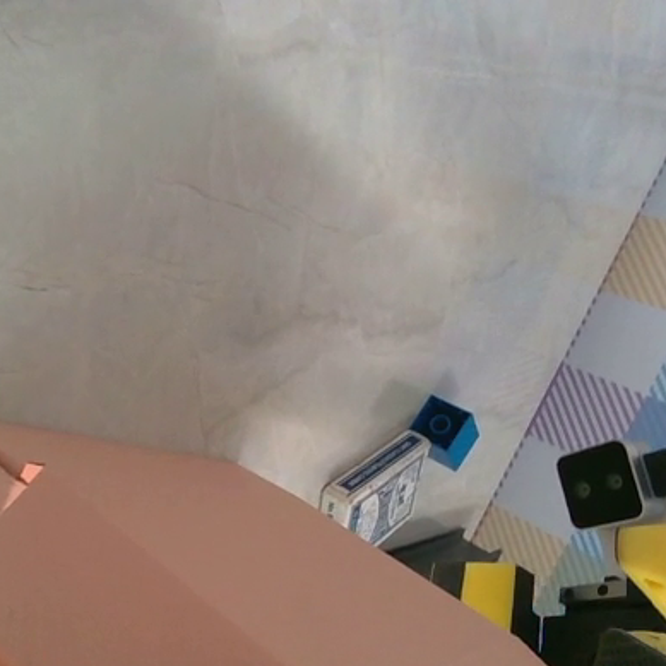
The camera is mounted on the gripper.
Moving the blue cube @ (449, 427) away from the photo's centre by pushing: which side is the pusher on, left or right?
(a) left
(b) right
a
With columns numbered from the left edge, is the column shift that would bring the blue cube @ (449, 427) to the centre positive or negative?
(a) positive
(b) negative
b
